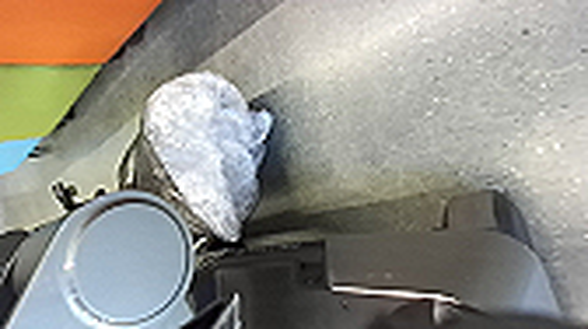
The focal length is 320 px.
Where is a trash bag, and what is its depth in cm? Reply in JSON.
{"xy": [194, 155], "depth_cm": 50.3}
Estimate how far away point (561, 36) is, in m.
0.377
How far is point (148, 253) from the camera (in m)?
0.292
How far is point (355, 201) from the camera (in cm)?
58.7
